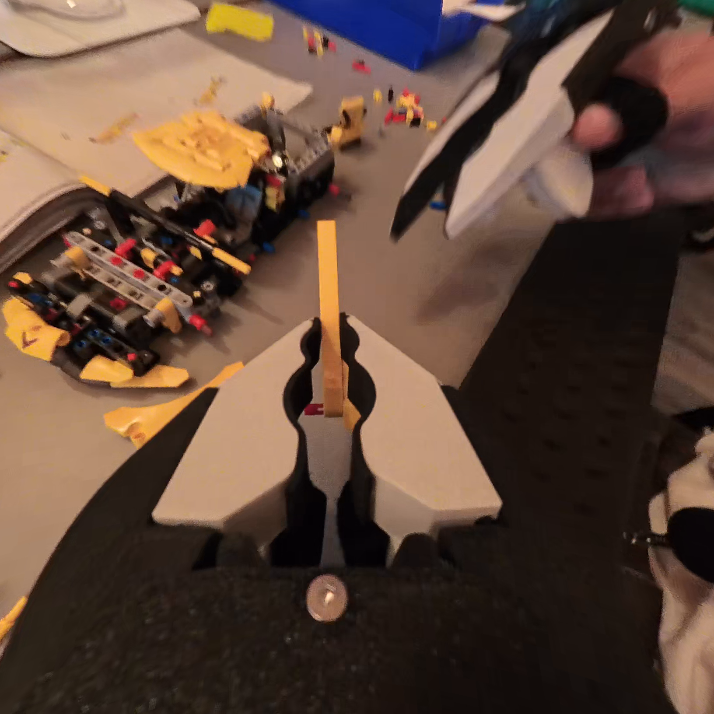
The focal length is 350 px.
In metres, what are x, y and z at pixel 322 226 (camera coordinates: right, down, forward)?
(-0.016, -0.058, 0.154)

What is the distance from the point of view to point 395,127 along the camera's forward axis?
37.4 centimetres

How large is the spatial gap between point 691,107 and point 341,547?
0.847 feet

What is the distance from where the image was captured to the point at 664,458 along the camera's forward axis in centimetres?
27.4

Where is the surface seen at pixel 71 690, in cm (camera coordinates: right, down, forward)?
(-3.4, 3.9, 4.0)

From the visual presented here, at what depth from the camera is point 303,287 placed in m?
0.24

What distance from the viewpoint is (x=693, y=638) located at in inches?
7.29

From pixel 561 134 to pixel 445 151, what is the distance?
61 millimetres

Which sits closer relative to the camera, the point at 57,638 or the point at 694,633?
the point at 57,638

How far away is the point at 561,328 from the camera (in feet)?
0.79

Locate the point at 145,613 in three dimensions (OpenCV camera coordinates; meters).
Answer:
(-0.029, 0.035, 0.047)

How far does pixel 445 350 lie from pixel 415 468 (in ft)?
0.57

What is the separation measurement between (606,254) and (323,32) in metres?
0.47

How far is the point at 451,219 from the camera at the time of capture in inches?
6.09

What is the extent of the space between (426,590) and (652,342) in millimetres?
277

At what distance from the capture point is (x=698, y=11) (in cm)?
92.1

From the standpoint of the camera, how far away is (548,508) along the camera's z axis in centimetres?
6.9

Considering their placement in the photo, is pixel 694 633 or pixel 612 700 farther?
pixel 694 633

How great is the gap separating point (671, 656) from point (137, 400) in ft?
0.97

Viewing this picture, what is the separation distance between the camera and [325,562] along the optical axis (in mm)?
164
